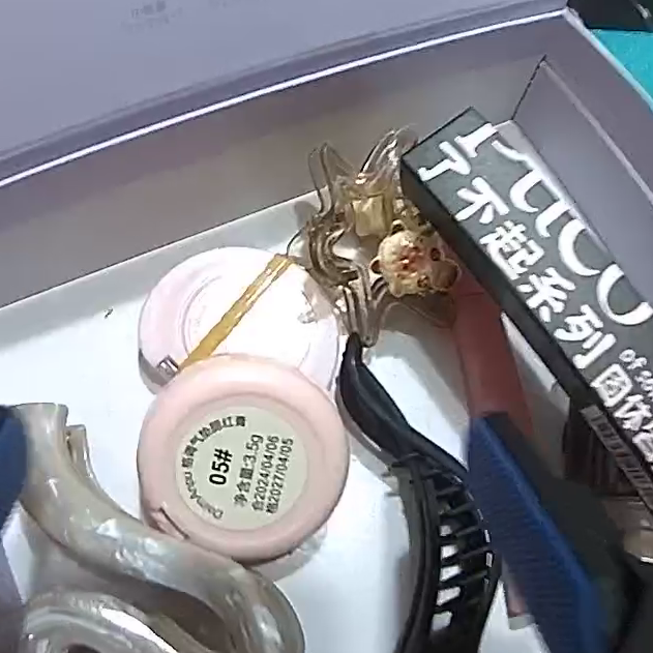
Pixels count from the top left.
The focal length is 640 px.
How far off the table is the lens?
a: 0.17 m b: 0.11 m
a
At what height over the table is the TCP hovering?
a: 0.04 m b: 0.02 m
a
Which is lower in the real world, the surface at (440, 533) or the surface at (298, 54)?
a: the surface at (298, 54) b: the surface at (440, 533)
b
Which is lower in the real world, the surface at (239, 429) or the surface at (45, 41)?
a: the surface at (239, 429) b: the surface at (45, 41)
a
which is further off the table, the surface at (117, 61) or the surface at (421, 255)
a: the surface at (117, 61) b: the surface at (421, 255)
a
